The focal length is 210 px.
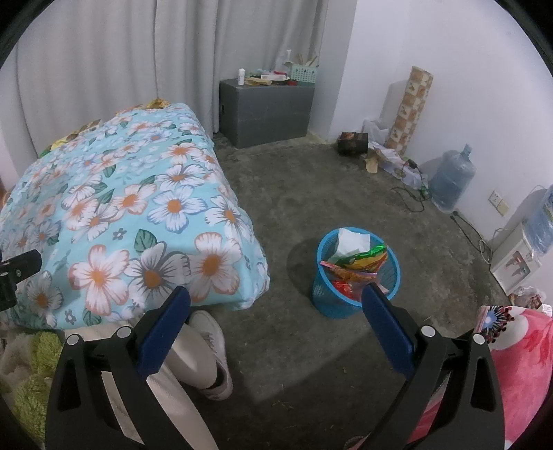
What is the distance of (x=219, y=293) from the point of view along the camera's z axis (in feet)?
0.62

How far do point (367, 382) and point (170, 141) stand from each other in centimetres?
81.8

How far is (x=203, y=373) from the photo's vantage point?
14.48 inches

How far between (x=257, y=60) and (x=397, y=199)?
1306mm

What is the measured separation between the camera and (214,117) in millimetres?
1272

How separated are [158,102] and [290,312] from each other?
0.75 meters

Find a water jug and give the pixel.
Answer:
(453, 180)

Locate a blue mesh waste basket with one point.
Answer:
[355,305]

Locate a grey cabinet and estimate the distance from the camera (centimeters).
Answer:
(266, 111), 116.8 centimeters

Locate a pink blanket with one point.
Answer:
[518,363]

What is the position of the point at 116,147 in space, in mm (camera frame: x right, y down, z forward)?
(-312, -160, 317)

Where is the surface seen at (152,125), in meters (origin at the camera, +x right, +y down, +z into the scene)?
(-0.277, -0.233, 0.386)

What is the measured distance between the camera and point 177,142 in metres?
0.33

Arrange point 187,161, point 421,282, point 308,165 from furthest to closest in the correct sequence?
1. point 308,165
2. point 421,282
3. point 187,161

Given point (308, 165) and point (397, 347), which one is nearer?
point (397, 347)

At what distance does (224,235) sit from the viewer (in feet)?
0.68

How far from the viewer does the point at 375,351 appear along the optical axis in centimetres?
56.6

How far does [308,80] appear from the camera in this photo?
3.873ft

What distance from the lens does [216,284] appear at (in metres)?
0.19

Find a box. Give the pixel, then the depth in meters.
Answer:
(353,144), 1.281 meters

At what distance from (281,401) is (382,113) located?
203.6 cm

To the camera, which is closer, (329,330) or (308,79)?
(329,330)
